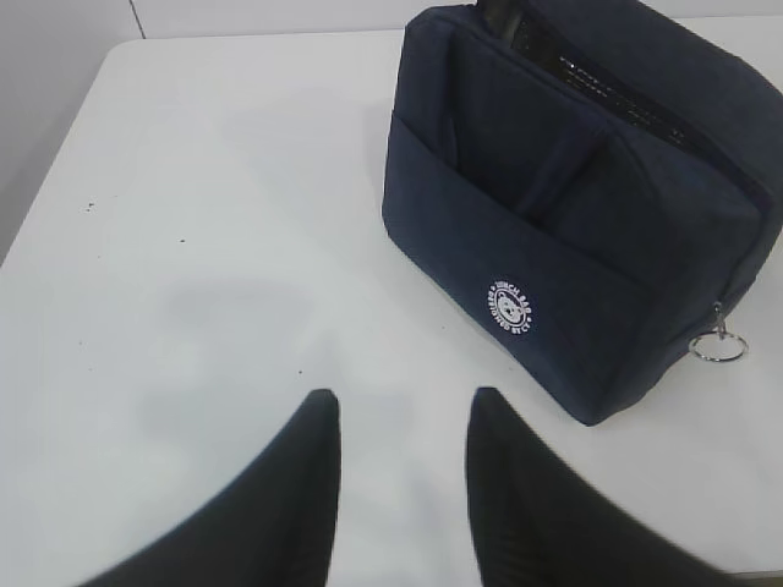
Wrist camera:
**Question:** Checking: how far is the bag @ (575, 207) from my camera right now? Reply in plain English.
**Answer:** The distance between the lens and the bag @ (575, 207) is 30.5cm.

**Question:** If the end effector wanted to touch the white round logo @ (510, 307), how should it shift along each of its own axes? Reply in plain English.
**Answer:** The hand-frame displacement from the fingertips to the white round logo @ (510, 307) is 6.8cm to the right, 7.7cm down and 23.2cm forward.

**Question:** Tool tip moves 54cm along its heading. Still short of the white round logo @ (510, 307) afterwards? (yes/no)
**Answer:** No

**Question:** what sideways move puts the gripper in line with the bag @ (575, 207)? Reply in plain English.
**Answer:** The lateral offset of the bag @ (575, 207) from the gripper fingertips is 8.9cm to the right.

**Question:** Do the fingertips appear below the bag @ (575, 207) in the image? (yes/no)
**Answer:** Yes.

